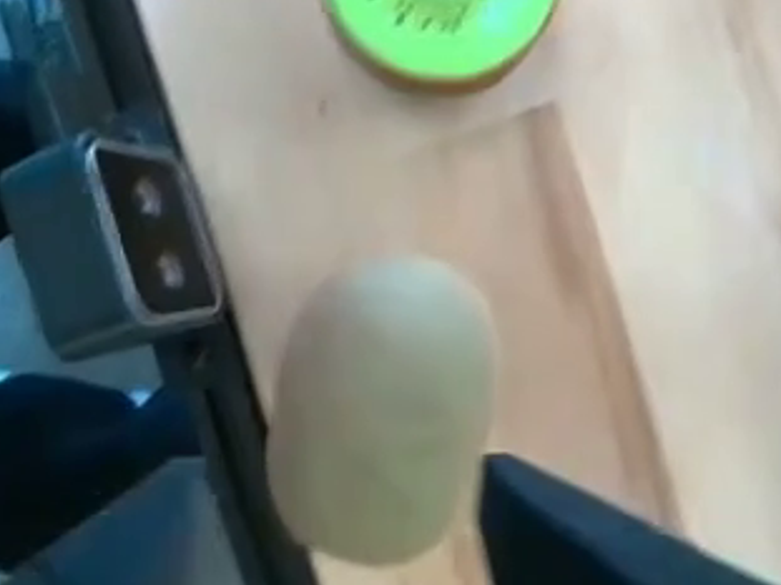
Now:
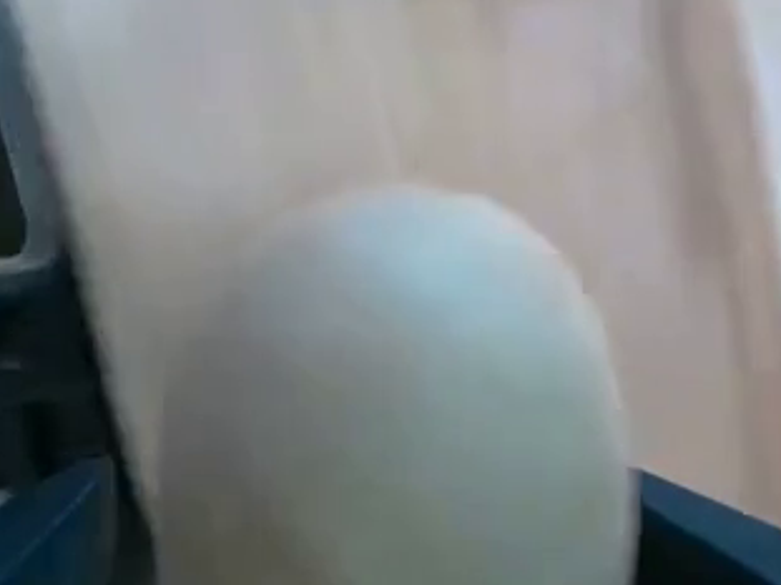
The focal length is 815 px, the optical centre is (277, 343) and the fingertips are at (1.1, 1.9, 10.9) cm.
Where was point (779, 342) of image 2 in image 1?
[618, 339]
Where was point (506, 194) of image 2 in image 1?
[455, 257]
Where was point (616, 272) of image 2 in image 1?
[523, 296]
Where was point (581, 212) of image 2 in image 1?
[501, 267]
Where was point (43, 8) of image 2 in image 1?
[208, 172]
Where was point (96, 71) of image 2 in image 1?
[237, 202]
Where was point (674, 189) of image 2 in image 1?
[550, 255]
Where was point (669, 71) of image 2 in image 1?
[540, 193]
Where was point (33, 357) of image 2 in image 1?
[210, 361]
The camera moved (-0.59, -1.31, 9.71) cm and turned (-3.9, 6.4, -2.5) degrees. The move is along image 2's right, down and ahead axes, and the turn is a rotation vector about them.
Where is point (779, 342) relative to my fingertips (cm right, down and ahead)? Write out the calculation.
Same point in image 1: (618, 339)
Lens distortion: small
Without the rotation = (618, 339) rotated by (3.9, -6.4, 2.5) degrees = (517, 297)
Parallax in x = 517 - 779 = -262 px
Pixels from centre = 517 - 277 = 240 px
Depth = (focal length · move right - pixels from centre · move ahead) / parallax = (815 · (-0.59) - 240 · 9.71) / (-262) = (-480.85 - 2330.4) / (-262) = -2811.25 / (-262) = 10.7 cm
Right of the camera = (x - centre x) · depth / focal length = (779 - 277) · 10.7 / 815 = 6.6 cm
Down from the camera = (y - centre y) · depth / focal length = (342 - 343) · 10.7 / 815 = 0.0 cm
Offset = (right, down, depth) - fingertips = (6.6, 0.0, 10.7) - (1.1, 1.9, 10.9) = (5.5, -1.9, -0.2) cm
Is that point where the fingertips would close? no
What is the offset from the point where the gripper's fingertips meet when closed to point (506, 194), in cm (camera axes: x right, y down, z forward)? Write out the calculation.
Same point in image 1: (455, 257)
Lens distortion: small
Without the rotation = (455, 257) rotated by (3.9, -6.4, 2.5) degrees = (367, 208)
Parallax in x = 367 - 506 = -139 px
Pixels from centre = 367 - 277 = 90 px
Depth = (focal length · move right - pixels from centre · move ahead) / parallax = (815 · (-0.59) - 90 · 9.71) / (-139) = (-480.85 - 873.9) / (-139) = -1354.75 / (-139) = 9.7 cm
Right of the camera = (x - centre x) · depth / focal length = (506 - 277) · 9.7 / 815 = 2.7 cm
Down from the camera = (y - centre y) · depth / focal length = (194 - 343) · 9.7 / 815 = -1.8 cm
Offset = (right, down, depth) - fingertips = (2.7, -1.8, 9.7) - (1.1, 1.9, 10.9) = (1.6, -3.7, -1.2) cm
Is that point where the fingertips would close? no
